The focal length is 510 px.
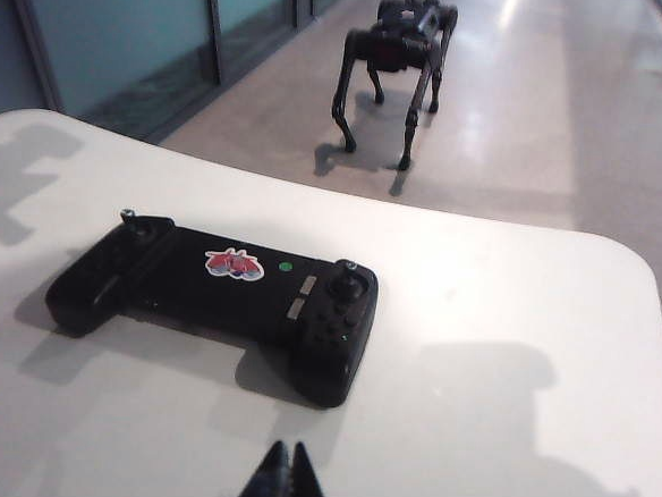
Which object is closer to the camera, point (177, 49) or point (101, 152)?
point (101, 152)

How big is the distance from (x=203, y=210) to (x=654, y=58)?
3365 millimetres

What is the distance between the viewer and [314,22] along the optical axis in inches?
131.14

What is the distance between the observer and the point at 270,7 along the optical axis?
2.70 m

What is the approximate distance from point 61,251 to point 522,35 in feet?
11.14

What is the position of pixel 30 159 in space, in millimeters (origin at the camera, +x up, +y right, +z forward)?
(94, -318, 551)

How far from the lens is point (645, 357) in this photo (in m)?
0.37

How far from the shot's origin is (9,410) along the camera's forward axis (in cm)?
32.5

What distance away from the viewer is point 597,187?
1875 mm

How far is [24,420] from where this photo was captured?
32.1 cm

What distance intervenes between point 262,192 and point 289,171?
1.39 metres

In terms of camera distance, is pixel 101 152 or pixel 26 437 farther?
pixel 101 152

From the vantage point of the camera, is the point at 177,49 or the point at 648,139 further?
the point at 648,139

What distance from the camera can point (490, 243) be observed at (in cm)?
47.0

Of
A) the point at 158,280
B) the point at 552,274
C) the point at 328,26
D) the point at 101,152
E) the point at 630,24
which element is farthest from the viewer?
the point at 630,24

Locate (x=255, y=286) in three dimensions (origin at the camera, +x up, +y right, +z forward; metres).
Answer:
(-0.028, -0.055, 0.377)

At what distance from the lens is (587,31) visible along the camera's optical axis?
335.2 cm

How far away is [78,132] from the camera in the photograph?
600 mm

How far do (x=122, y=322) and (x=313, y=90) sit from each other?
2254 mm

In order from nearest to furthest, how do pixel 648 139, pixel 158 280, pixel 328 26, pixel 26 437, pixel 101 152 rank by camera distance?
pixel 26 437, pixel 158 280, pixel 101 152, pixel 648 139, pixel 328 26

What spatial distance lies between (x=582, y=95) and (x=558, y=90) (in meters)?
0.12

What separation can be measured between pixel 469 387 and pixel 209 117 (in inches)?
81.56

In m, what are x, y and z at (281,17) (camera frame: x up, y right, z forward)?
(1.277, -0.273, 2.870)
